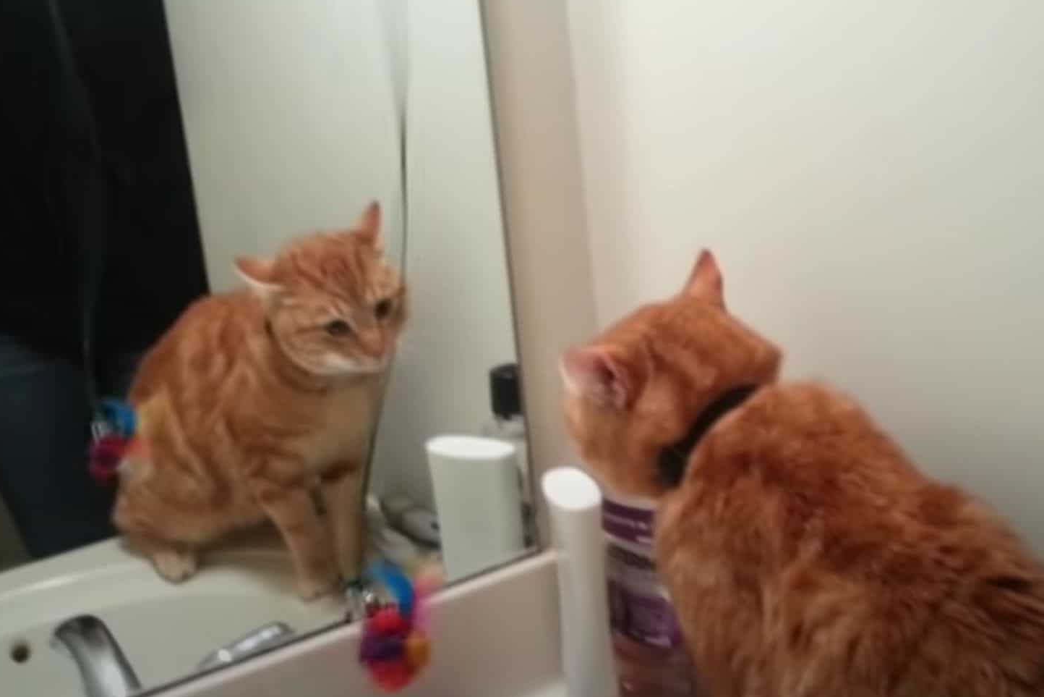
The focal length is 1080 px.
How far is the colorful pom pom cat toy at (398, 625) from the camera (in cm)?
79.2
